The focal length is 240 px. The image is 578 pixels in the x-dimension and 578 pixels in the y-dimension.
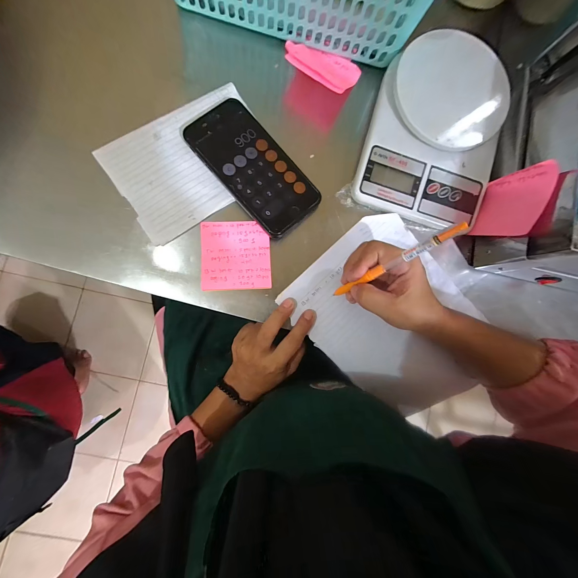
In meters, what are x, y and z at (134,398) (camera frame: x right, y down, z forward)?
(-0.593, 0.418, 0.932)

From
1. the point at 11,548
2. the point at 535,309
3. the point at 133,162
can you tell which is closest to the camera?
the point at 133,162

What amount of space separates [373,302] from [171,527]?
0.235 m

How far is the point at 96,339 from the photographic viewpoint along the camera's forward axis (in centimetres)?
94.7

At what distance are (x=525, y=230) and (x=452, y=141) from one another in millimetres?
121

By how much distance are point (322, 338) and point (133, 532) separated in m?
0.233

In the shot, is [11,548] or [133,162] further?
[11,548]

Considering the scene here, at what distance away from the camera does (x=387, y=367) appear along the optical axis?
29.9 centimetres

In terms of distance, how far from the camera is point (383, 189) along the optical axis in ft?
0.928

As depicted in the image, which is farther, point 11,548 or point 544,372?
point 11,548

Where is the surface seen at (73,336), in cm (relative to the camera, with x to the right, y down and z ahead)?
(-82.5, 18.2, 93.0)

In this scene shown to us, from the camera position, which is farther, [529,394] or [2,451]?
[2,451]

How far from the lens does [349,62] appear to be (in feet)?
0.994

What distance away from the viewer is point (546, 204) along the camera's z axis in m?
0.232

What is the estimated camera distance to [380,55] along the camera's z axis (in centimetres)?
28.8

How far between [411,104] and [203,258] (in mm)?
290

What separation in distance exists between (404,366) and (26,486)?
820mm

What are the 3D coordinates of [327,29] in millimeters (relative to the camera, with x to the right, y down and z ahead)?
(42, -287, 269)

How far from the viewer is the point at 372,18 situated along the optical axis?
0.250 meters

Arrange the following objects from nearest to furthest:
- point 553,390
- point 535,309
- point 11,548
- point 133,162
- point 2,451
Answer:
point 553,390, point 133,162, point 535,309, point 2,451, point 11,548

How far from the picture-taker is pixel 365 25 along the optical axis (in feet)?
0.847

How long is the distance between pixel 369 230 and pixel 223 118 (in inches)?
8.31

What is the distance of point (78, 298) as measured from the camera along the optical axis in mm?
941
